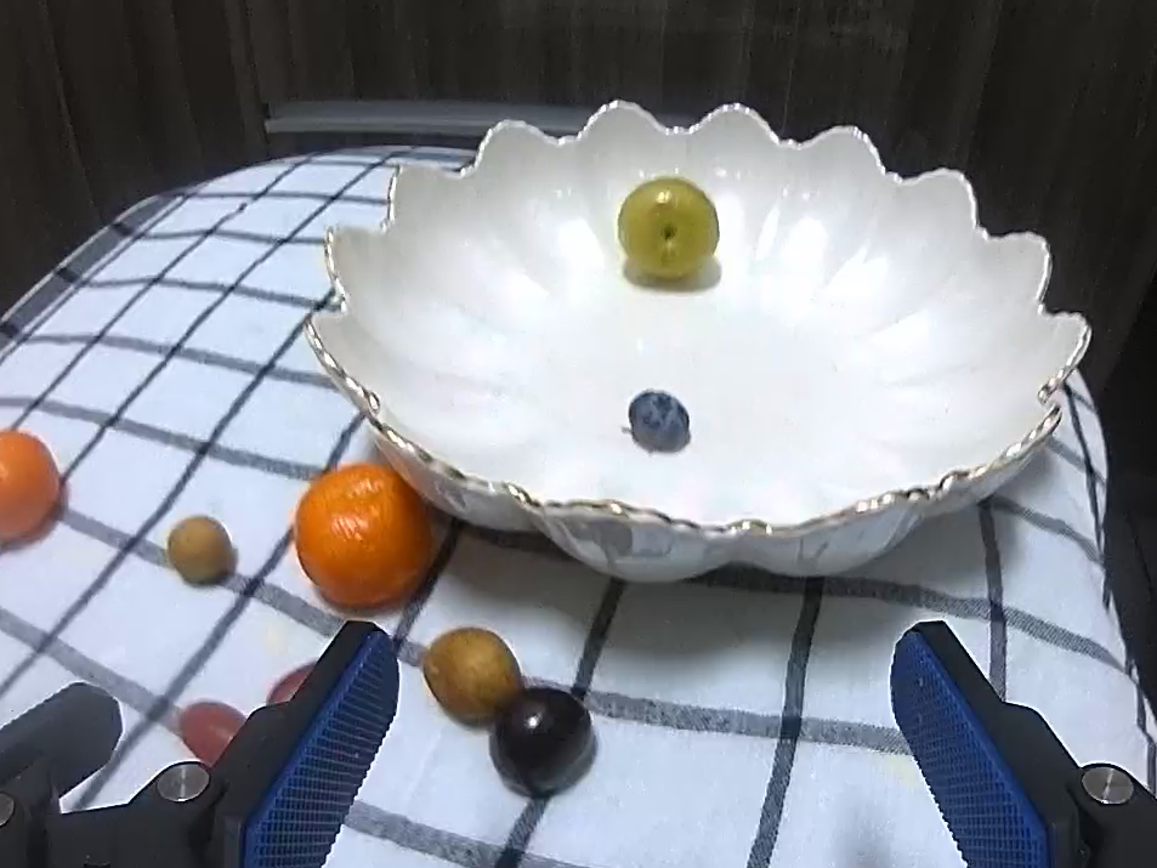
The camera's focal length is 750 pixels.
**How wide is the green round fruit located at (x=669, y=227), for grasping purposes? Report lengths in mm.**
47 millimetres.

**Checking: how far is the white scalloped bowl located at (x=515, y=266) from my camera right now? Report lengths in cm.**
35 centimetres.

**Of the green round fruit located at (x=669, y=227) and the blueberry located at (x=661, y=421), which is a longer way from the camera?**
The green round fruit.

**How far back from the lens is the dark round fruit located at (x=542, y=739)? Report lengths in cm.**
18 centimetres.

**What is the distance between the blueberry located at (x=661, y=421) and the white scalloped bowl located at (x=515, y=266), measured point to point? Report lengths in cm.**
13 centimetres.

